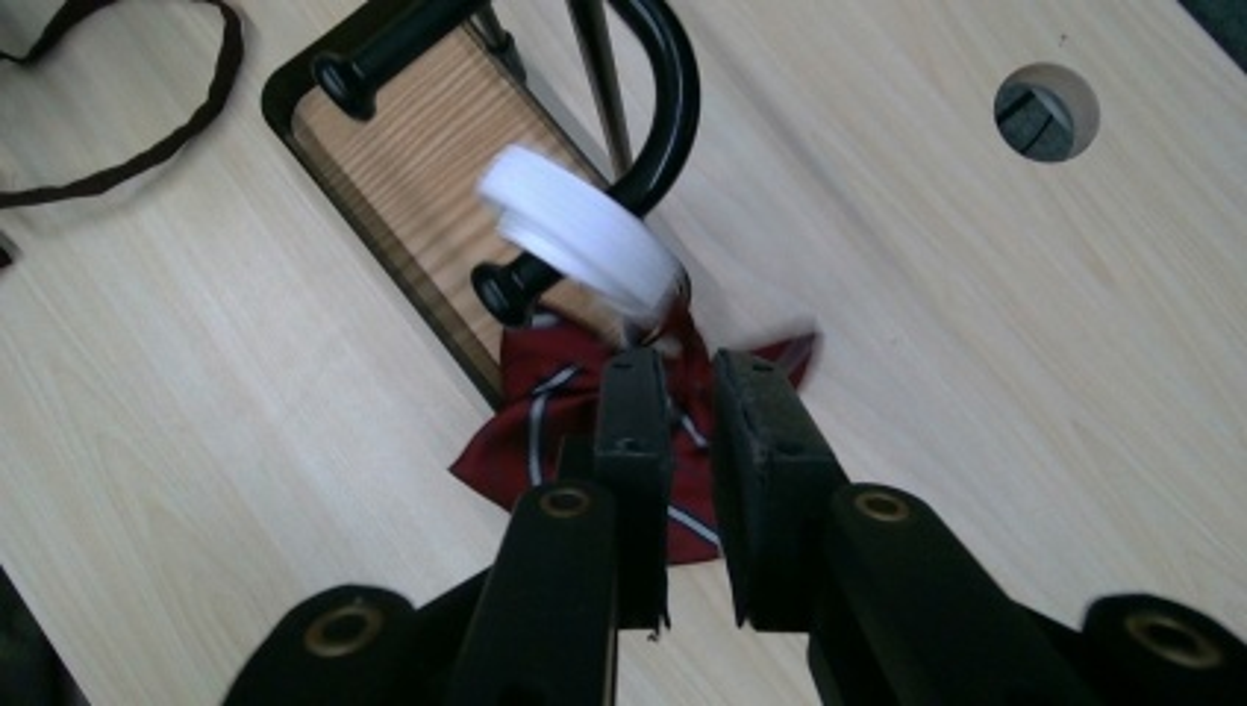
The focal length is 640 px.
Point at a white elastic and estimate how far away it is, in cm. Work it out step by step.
Pixel: (566, 222)
Opposite edges: (558, 269), (605, 198)
Size in pixels = sqrt((605 - 558)**2 + (269 - 198)**2) = 85 px
Actual size ~ 1.4 cm
Depth = focal length * actual size / size in pixels = 640 * 1.4 / 85 = 10.5 cm
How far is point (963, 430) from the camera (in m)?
0.29
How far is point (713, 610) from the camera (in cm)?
28.5
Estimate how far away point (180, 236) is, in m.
0.30
